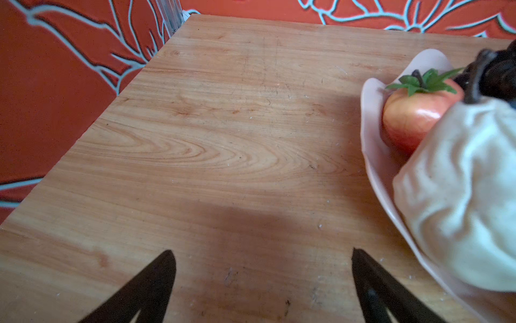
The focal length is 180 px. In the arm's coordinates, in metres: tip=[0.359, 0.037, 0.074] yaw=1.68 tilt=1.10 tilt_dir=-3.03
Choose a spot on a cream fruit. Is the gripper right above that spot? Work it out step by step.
Cream fruit: at (461, 196)
Going straight down, the gripper lands at: (261, 271)
Gap right in the picture ~ 0.088 m
Gap up in the picture ~ 0.017 m
Picture right, in the arm's axes = (cos(yaw), sin(yaw)) = (cos(1.68), sin(1.68)) = (-0.109, 0.994)
Picture up, in the arm's axes = (-sin(yaw), cos(yaw)) = (-0.994, -0.109)
Move = gap right * picture right + gap up * picture up = 0.088 * (-0.109, 0.994) + 0.017 * (-0.994, -0.109) = (-0.026, 0.086) m
New position = tip + move = (0.359, 0.037) + (-0.026, 0.086) = (0.333, 0.123) m
Distance to move = sqrt((-0.026)**2 + 0.086**2) = 0.090 m
Lined up (within 0.02 m)? 0.090 >= 0.02, so no
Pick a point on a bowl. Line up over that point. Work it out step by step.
Bowl: at (371, 157)
Going straight down, the gripper lands at: (261, 271)
Gap right in the picture ~ 0.082 m
Gap up in the picture ~ 0.062 m
Picture right, in the arm's axes = (cos(yaw), sin(yaw)) = (cos(1.68), sin(1.68)) = (-0.109, 0.994)
Picture up, in the arm's axes = (-sin(yaw), cos(yaw)) = (-0.994, -0.109)
Move = gap right * picture right + gap up * picture up = 0.082 * (-0.109, 0.994) + 0.062 * (-0.994, -0.109) = (-0.071, 0.075) m
New position = tip + move = (0.359, 0.037) + (-0.071, 0.075) = (0.288, 0.112) m
Distance to move = sqrt((-0.071)**2 + 0.075**2) = 0.103 m
Already lined up (within 0.02 m)? 0.103 >= 0.02, so no
